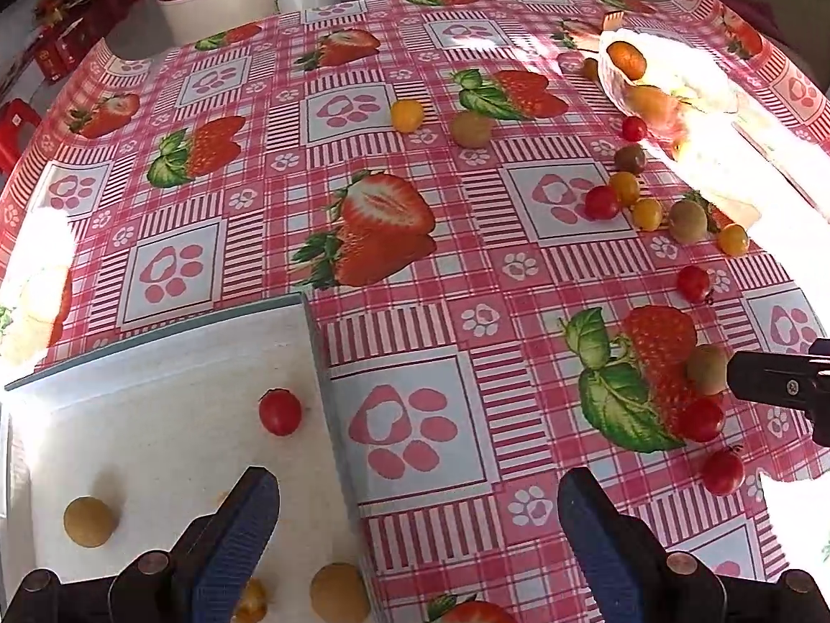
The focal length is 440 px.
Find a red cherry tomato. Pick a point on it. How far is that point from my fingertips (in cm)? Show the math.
Where the fingertips would meet: at (416, 470), depth ≈ 13.1 cm
Red cherry tomato: at (280, 411), depth ≈ 18.6 cm
Ahead = object depth - fingertip depth = 18.6 - 13.1 = 5.5 cm
Right of the fingertips ≈ -5.9 cm
Down from the fingertips ≈ -1.0 cm
Distance = sqrt(ahead^2 + right^2 + down^2) = sqrt(5.5^2 + (-5.9)^2 + (-1.0)^2) = 8.1 cm
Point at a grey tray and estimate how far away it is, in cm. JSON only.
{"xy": [233, 373], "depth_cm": 21.0}
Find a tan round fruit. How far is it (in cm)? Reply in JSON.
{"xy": [90, 521], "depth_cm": 15.9}
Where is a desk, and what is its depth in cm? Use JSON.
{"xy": [270, 265], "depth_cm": 24.1}
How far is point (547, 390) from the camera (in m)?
0.20
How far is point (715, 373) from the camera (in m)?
0.18
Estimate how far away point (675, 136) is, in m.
0.27
